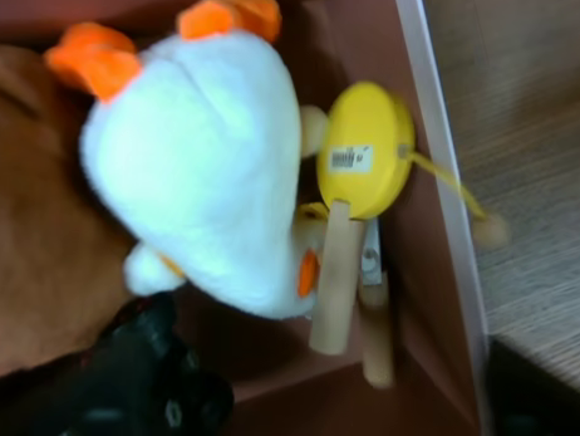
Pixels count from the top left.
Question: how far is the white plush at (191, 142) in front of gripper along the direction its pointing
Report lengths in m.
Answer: 0.046 m.

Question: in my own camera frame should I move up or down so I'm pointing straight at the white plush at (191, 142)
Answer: Up.

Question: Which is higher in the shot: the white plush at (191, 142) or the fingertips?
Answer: The white plush at (191, 142).

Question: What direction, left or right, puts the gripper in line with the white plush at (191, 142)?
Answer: Left.

